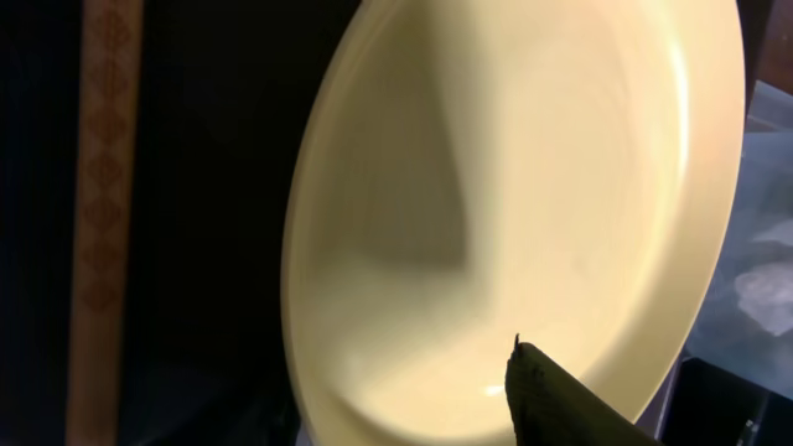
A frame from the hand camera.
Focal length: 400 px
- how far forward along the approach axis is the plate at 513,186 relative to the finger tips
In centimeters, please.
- About 4.5 centimeters.
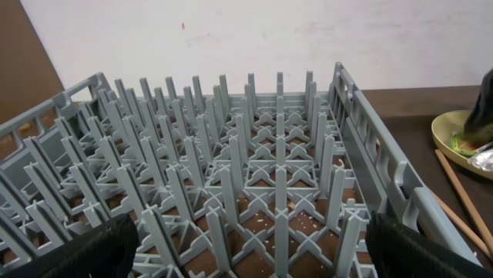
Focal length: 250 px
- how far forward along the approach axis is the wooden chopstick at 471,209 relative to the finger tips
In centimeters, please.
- About 14.5 centimeters.
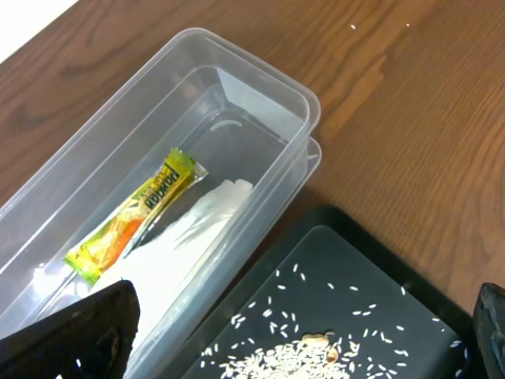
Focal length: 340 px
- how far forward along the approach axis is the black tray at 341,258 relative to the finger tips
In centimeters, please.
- About 17.6 centimeters.
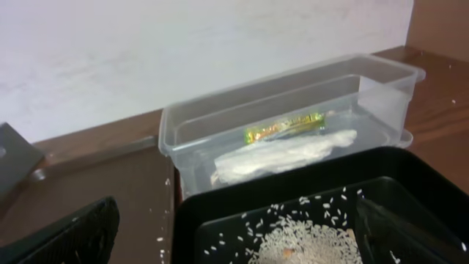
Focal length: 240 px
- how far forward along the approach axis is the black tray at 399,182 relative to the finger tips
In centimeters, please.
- About 15.5 centimeters.
